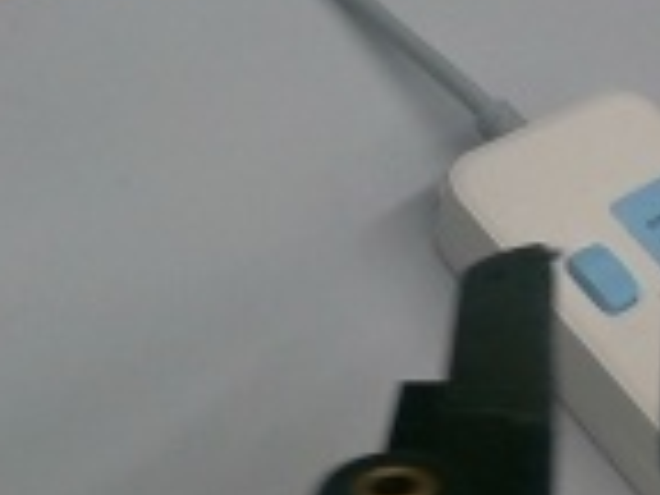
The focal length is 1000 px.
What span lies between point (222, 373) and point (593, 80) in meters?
0.15

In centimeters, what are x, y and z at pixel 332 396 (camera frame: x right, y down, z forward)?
(0.1, 3.6, 24.5)

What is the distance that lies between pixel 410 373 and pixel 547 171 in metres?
0.06

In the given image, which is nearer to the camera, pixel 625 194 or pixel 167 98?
pixel 625 194

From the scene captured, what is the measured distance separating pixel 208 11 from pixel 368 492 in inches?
10.64

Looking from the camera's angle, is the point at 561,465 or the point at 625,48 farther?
the point at 625,48

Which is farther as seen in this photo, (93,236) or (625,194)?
(93,236)

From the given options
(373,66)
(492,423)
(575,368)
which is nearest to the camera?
(492,423)

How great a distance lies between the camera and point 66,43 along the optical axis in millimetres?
312

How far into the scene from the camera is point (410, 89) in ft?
1.01

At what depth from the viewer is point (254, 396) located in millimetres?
245

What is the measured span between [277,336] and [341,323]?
1.6 centimetres

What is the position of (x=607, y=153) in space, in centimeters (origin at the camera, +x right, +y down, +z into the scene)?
(7.4, -2.5, 25.8)

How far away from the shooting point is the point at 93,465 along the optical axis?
234mm

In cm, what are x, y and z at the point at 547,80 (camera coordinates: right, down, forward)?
(7.0, -5.4, 31.4)

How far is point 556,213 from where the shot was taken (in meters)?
0.24

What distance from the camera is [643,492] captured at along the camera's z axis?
227 millimetres

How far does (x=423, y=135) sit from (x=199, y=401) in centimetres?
10.5

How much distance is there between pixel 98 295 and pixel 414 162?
0.307ft

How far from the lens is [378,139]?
0.29 metres

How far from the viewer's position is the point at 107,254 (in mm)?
268

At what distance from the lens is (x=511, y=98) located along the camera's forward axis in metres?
0.31

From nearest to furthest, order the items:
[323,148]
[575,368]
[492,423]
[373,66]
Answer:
1. [492,423]
2. [575,368]
3. [323,148]
4. [373,66]
